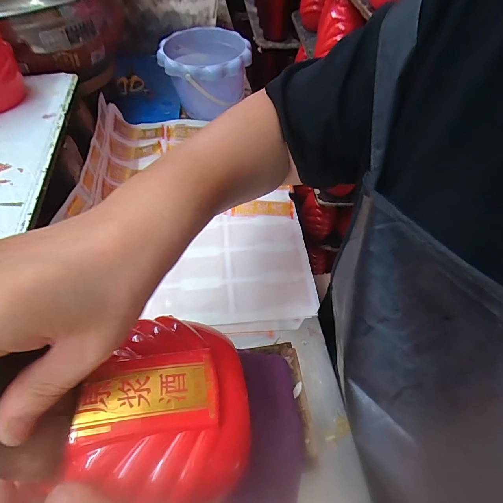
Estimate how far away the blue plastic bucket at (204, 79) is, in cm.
60.4
